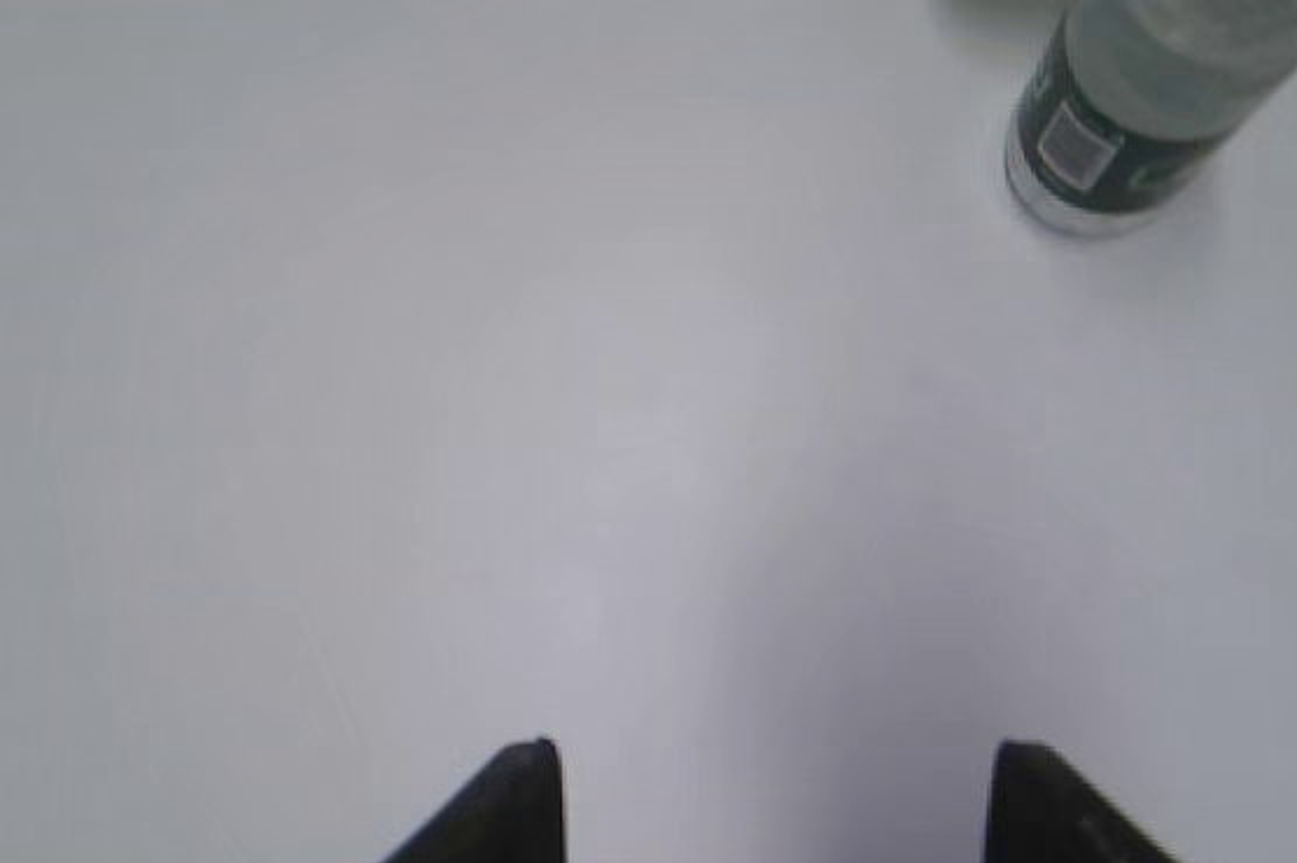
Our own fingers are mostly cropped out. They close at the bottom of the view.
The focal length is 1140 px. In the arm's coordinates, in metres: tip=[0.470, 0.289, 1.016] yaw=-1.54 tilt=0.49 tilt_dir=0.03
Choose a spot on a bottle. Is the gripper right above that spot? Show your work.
Bottle: pixel (1144, 82)
Going straight down, the gripper lands at: (757, 730)
Error right in the image ≈ 0.093 m
Error up in the image ≈ 0.162 m
Image right, in the arm's axes = (cos(yaw), sin(yaw)) = (cos(-1.54), sin(-1.54)) = (0.031, -1.000)
Image up, in the arm's axes = (-sin(yaw), cos(yaw)) = (1.000, 0.031)
Move = error right * image right + error up * image up = 0.093 * (0.031, -1.000) + 0.162 * (1.000, 0.031) = (0.165, -0.088) m
Target = tip + move = (0.470, 0.289) + (0.165, -0.088) = (0.635, 0.201) m
Distance to move = sqrt(0.165^2 + (-0.088)^2) = 0.187 m
Lined up (within 0.02 m)? 0.187 >= 0.02, so no
